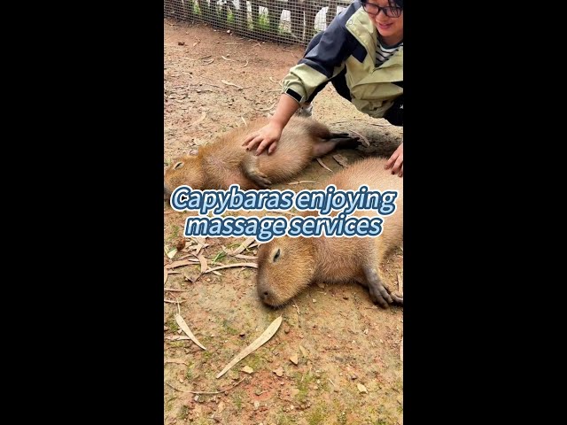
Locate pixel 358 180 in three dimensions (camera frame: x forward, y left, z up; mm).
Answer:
(3066, -537, 232)

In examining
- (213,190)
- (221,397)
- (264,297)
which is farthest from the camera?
(213,190)

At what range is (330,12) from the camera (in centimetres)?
562

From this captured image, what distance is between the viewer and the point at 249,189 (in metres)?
3.48

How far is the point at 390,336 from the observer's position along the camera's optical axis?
2330 millimetres

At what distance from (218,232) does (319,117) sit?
208 cm

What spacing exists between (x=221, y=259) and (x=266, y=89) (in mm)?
2690

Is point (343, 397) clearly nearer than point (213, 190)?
Yes

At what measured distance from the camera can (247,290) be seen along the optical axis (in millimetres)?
2531

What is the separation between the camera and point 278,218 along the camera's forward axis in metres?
2.77

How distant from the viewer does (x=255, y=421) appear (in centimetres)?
192

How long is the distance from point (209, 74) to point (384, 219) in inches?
126

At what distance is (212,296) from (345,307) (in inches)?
30.9

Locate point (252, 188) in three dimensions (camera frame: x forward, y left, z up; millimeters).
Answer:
(3486, 256, 199)

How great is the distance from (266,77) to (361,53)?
208 centimetres

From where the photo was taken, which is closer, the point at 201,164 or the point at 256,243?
the point at 256,243

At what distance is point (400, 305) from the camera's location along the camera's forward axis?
98.8 inches

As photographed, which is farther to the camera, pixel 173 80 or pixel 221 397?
pixel 173 80

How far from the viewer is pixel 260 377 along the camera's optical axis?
2088 mm

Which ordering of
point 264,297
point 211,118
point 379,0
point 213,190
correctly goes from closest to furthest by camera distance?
point 264,297
point 379,0
point 213,190
point 211,118

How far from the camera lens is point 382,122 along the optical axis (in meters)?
4.38

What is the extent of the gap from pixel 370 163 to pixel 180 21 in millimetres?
4832

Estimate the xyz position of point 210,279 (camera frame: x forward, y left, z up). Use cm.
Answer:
(262, 45, -41)
